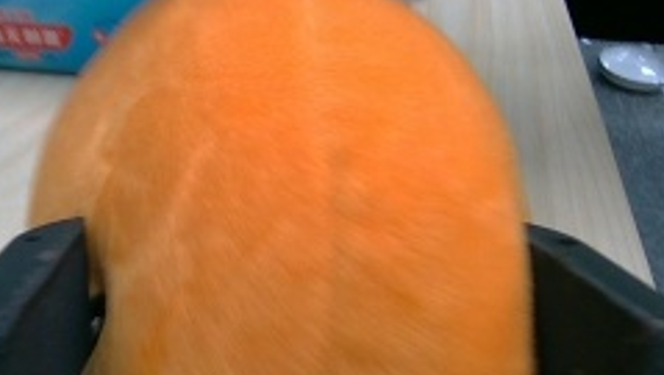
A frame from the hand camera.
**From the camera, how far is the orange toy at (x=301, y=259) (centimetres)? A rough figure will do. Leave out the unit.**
7

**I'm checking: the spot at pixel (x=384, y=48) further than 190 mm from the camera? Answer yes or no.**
No.

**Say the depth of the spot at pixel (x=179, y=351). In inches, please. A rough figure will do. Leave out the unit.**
3

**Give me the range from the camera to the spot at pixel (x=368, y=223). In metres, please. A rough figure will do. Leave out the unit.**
0.07

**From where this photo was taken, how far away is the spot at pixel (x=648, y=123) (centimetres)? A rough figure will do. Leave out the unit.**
146

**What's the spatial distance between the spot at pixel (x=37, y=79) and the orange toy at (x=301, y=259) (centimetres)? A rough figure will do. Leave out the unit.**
27

